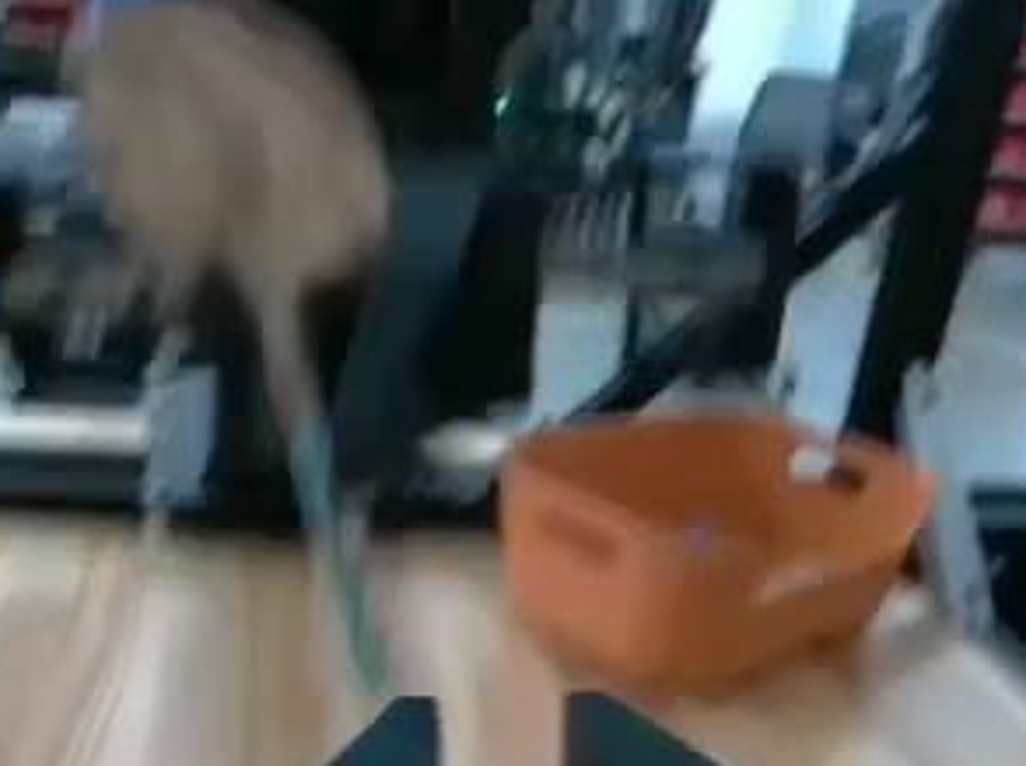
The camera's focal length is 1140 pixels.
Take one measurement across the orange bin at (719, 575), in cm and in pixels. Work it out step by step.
Actual size ≈ 18.6 cm
Edge pixels: (505, 556), (901, 556)
Size in the image = 901 - 505 = 396 px
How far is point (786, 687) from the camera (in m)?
0.515
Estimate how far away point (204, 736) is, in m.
0.443
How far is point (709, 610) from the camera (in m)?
0.472
